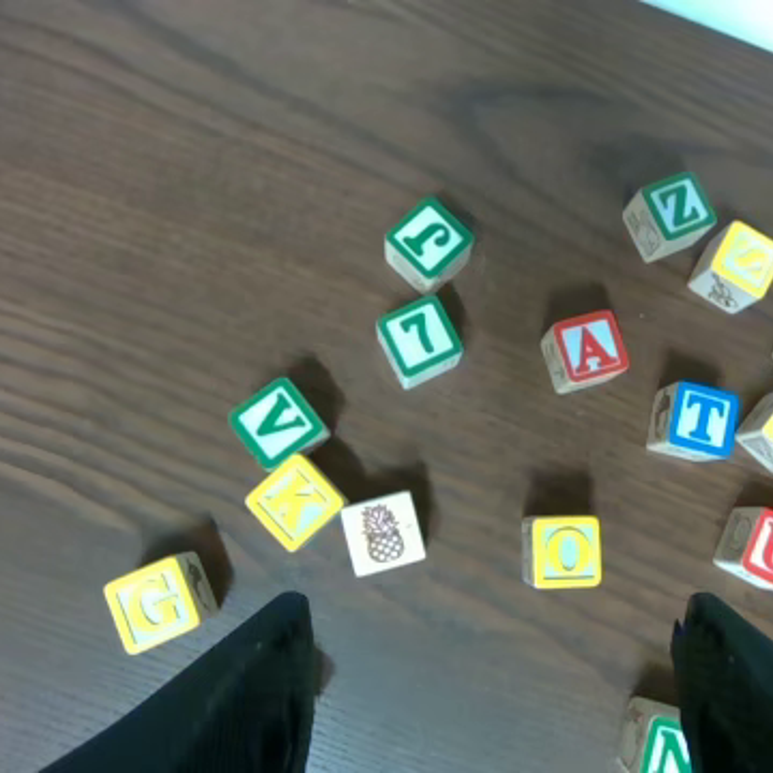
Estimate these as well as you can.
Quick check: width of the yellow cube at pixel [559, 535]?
Somewhere near 3.3 cm.
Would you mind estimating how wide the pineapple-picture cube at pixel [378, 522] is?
Approximately 3.0 cm.
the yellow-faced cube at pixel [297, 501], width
That'd be about 3.1 cm.
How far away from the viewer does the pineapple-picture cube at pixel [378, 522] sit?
Around 29.4 cm.
